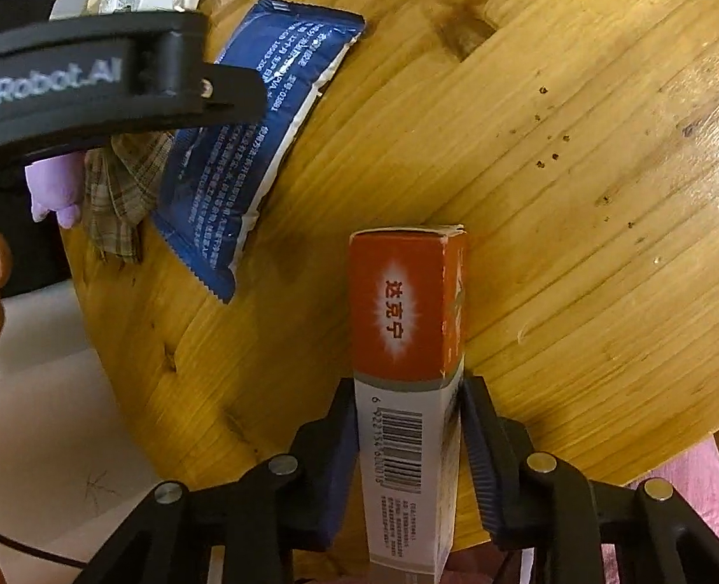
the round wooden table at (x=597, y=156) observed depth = 90 mm.
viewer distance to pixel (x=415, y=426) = 98 mm.
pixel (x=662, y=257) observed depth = 87 mm.
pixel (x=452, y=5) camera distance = 99 mm.
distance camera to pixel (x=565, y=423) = 111 mm.
